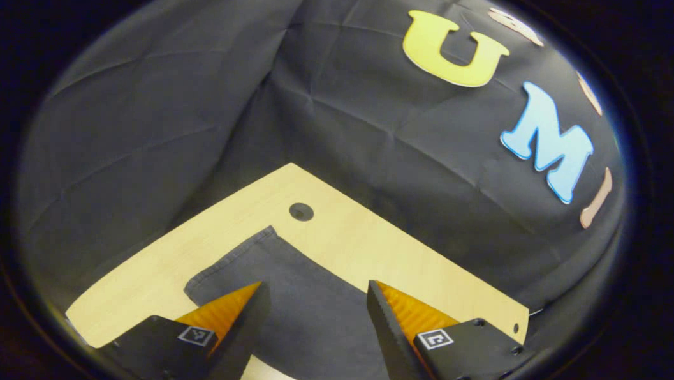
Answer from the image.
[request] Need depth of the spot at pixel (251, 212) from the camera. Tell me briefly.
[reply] In camera coordinates, the spot at pixel (251, 212) has a depth of 41.8 centimeters.
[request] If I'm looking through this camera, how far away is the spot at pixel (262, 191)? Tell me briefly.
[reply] From the lens, the spot at pixel (262, 191) is about 48.2 centimeters away.
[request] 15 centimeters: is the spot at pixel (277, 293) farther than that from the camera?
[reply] yep
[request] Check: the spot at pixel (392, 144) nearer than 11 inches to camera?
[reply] nope
